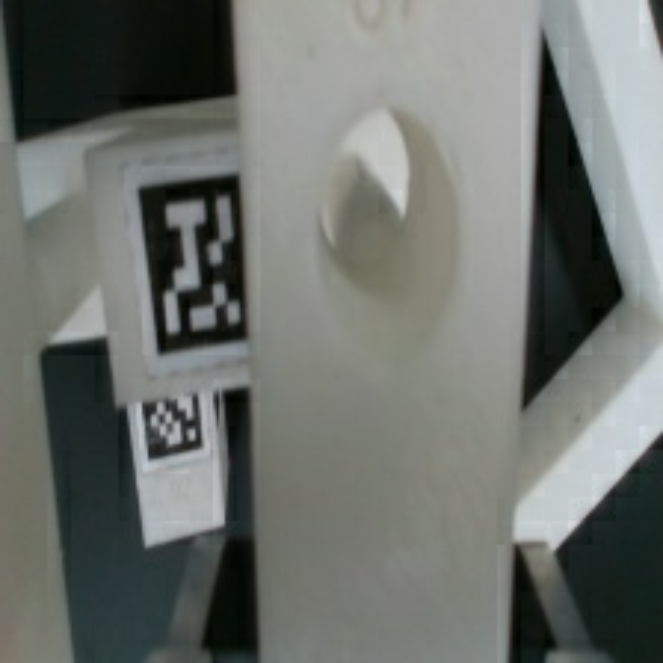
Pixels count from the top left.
What's the distance to point (575,294) from the camera position in cm? Number only.
20.8
As seen in the photo, which lies farther from the camera: point (134,525) or point (554,51)?
point (134,525)
Depth of point (105,534) from the viewer in cm? Number only.
21.5
How far do you reckon point (554,51) is from point (105,534) in cm? Number only.
22.5
How far is point (605,202) from me, looking through this camera in cm? Number only.
19.4
i need the depth for point (137,294)
Use cm. Number only.
9.6
